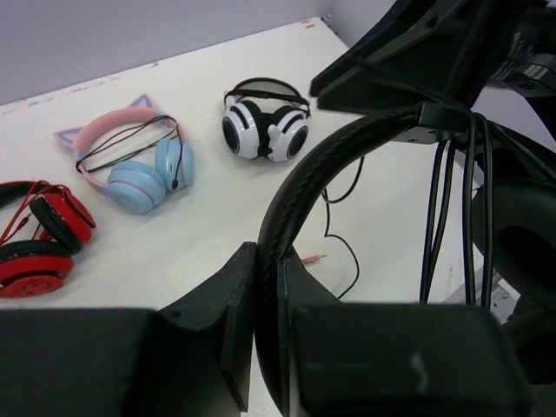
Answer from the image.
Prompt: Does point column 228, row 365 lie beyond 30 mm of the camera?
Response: yes

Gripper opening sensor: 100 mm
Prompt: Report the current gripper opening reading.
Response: The gripper opening reads 100 mm.

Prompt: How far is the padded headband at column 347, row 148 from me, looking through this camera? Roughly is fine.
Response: roughly 126 mm

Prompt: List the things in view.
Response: Red, pink-and-blue, and white-and-black headphones, black cables, white table, black gripper

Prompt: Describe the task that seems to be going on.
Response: The gripper seems to be handling or sorting headphones on a white table.

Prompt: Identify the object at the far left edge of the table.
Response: It is a pair of red and black headphones.

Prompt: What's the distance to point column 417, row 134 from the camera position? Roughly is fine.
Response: roughly 146 mm

